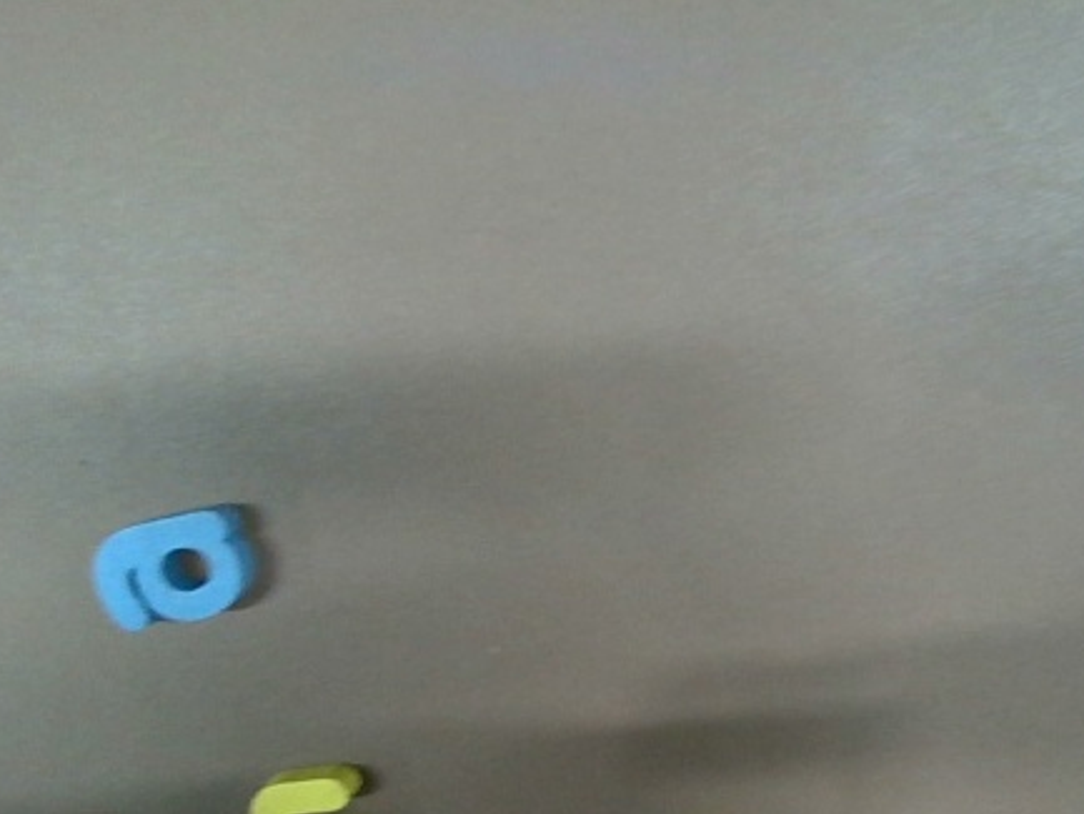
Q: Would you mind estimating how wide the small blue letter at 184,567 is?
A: 0.9 inches.
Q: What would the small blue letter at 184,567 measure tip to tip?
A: 1.4 inches.
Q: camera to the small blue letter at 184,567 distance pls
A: 8.5 inches.
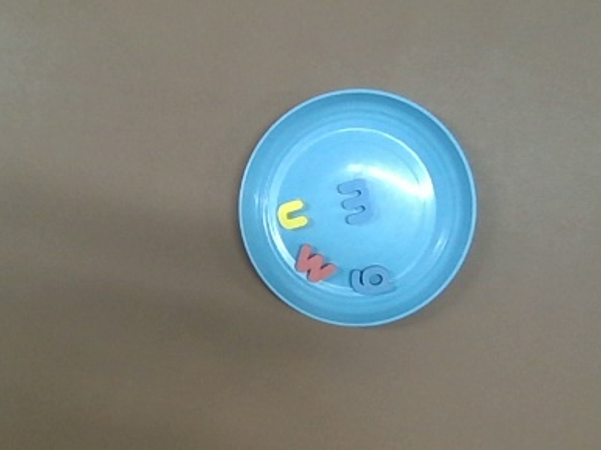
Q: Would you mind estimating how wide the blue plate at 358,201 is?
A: 7.7 inches.
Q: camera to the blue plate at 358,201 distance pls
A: 20.3 inches.
